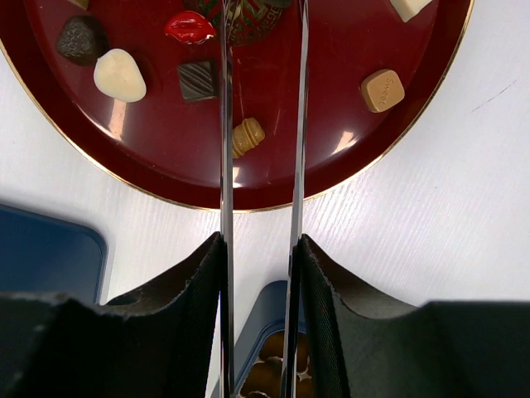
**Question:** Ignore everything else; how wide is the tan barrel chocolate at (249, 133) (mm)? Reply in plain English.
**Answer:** From the image, the width of the tan barrel chocolate at (249, 133) is estimated at 24 millimeters.

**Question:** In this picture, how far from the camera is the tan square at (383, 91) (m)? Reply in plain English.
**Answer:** Measured from the camera, the tan square at (383, 91) is 0.227 meters away.

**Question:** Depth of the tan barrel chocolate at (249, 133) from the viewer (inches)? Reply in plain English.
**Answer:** The tan barrel chocolate at (249, 133) sits 9.0 inches from the camera.

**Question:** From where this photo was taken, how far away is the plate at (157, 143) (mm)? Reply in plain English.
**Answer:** The estimated depth of the plate at (157, 143) from the camera is 246 millimeters.

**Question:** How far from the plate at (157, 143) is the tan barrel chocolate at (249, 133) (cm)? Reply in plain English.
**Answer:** The tan barrel chocolate at (249, 133) and the plate at (157, 143) are 7.3 centimeters apart.

